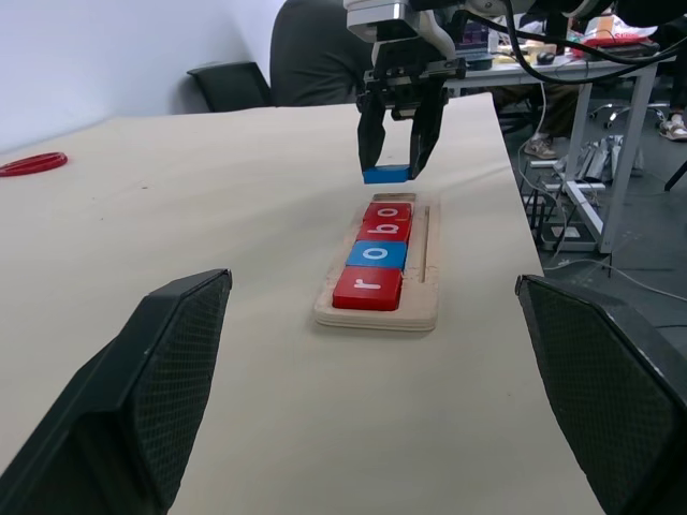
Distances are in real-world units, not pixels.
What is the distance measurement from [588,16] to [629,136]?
1235mm

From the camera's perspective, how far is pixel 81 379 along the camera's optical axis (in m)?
0.060

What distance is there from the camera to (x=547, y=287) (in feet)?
0.292

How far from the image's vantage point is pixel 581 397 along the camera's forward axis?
76mm

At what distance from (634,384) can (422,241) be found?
199 mm

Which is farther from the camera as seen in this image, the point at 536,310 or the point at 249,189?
the point at 249,189

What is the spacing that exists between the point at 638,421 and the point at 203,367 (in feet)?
0.245

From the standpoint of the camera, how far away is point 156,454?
0.065 m

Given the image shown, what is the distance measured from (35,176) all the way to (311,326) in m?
0.555

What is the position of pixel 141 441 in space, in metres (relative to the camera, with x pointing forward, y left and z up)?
(0.061, 0.029, -0.026)

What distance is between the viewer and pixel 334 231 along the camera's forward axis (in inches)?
12.27

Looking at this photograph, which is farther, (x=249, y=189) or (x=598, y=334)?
(x=249, y=189)

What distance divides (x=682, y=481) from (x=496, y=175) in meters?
0.321

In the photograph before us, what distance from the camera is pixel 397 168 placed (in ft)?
1.109

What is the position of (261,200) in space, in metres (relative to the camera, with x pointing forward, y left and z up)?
(0.372, 0.071, 0.053)

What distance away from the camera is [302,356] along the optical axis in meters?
0.197

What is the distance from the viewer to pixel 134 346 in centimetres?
6.4

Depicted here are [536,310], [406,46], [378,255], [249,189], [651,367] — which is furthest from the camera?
[249,189]

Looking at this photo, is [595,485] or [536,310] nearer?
[595,485]

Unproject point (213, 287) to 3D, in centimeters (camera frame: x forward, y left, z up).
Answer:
(9.0, 2.7, -0.6)

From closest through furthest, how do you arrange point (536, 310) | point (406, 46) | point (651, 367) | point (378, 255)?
1. point (651, 367)
2. point (536, 310)
3. point (378, 255)
4. point (406, 46)

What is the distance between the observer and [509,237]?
0.271 meters

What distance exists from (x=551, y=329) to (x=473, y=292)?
13.6 centimetres
